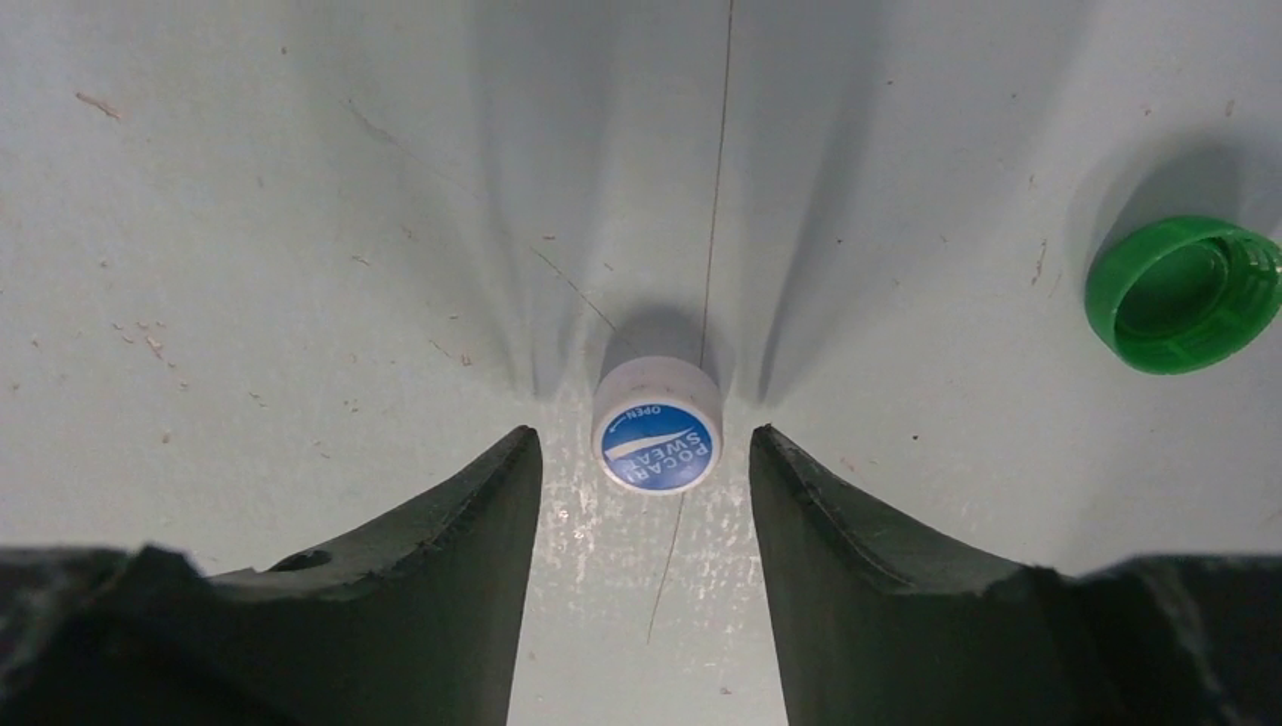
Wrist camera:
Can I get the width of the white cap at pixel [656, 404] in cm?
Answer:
2.7 centimeters
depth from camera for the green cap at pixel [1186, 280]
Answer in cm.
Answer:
13.0 centimeters
